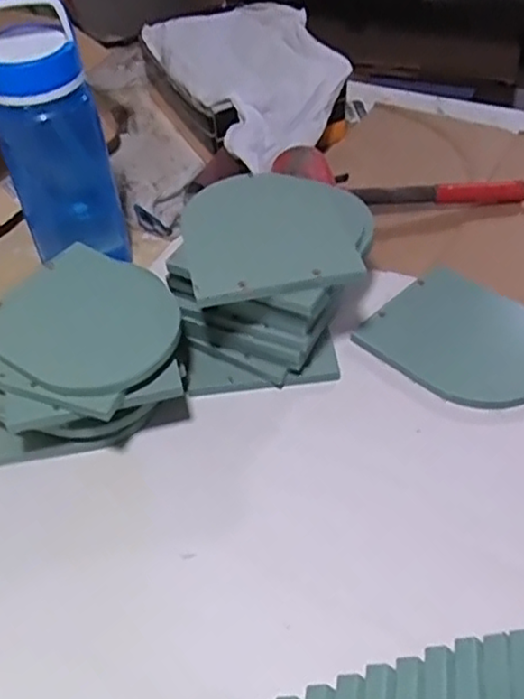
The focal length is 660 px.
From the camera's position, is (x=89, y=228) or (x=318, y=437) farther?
(x=89, y=228)

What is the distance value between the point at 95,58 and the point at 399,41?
4.256ft

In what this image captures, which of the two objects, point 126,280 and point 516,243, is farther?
point 516,243

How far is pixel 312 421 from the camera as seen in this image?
1.986 feet

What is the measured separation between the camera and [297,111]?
89.7 cm

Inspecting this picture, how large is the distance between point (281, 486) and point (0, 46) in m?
0.467

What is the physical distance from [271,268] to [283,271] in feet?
0.035

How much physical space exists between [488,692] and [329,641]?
15.8 centimetres

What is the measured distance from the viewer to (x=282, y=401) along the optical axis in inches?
24.44

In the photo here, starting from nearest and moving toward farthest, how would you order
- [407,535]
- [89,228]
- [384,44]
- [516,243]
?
[407,535]
[89,228]
[516,243]
[384,44]

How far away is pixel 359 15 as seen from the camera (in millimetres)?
1899

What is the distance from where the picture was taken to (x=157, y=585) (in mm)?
505

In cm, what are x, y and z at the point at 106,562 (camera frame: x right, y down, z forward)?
(-12.6, 17.2, 52.8)

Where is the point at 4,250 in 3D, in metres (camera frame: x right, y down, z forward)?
(-0.325, -0.124, 0.836)

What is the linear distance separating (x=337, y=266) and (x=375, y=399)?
0.432 ft

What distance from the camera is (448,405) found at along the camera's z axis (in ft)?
2.005

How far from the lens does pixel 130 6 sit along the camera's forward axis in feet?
5.323

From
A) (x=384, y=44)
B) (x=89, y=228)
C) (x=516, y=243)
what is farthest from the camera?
(x=384, y=44)

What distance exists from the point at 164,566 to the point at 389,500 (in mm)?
192

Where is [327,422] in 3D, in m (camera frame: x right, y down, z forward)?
(0.060, 0.066, 0.605)

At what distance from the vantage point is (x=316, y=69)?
3.032 feet

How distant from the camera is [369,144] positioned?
39.46 inches
